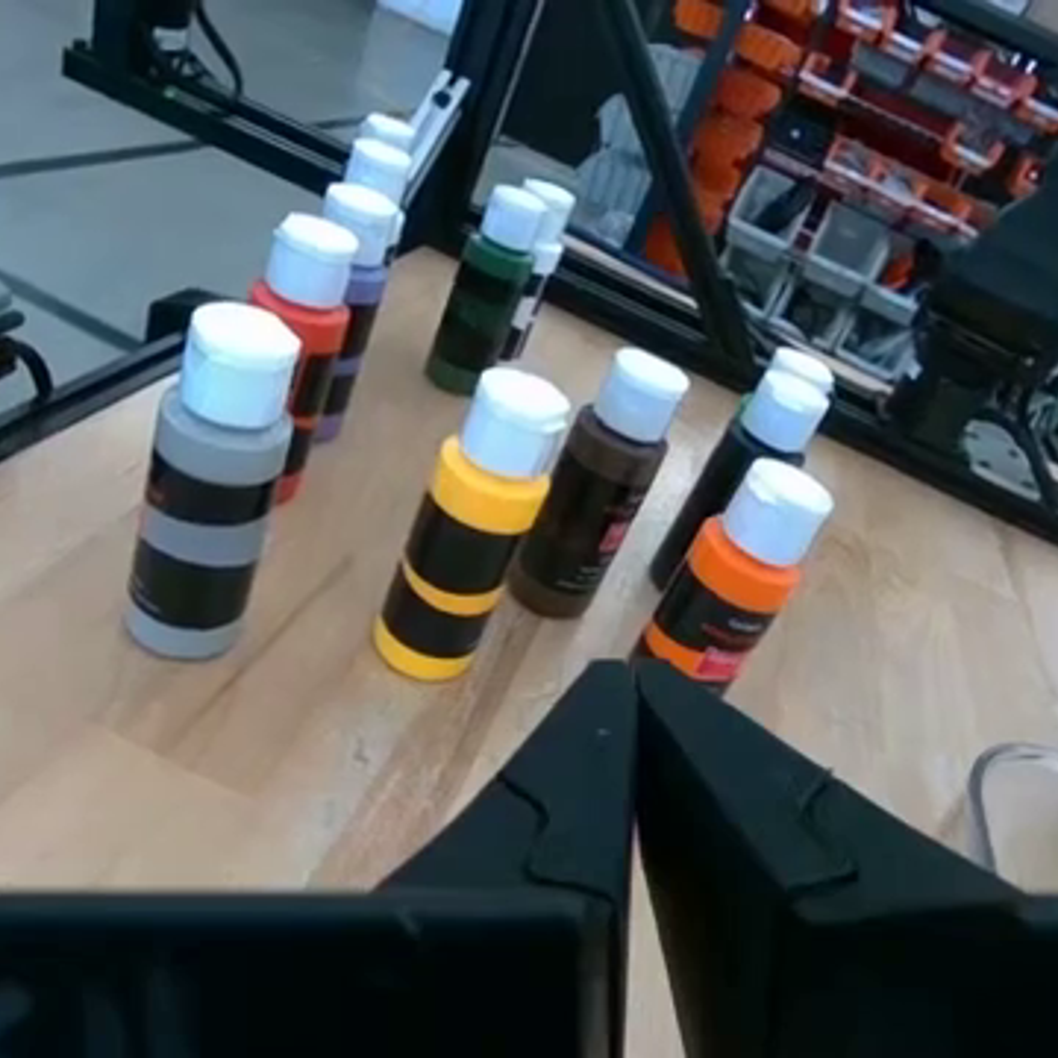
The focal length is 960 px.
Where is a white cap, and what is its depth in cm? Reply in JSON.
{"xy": [245, 348], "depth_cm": 23.0}
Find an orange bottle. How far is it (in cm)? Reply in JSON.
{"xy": [298, 292], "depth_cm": 30.5}
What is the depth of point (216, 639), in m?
0.272
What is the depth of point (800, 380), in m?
0.365
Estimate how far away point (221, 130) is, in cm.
65.5
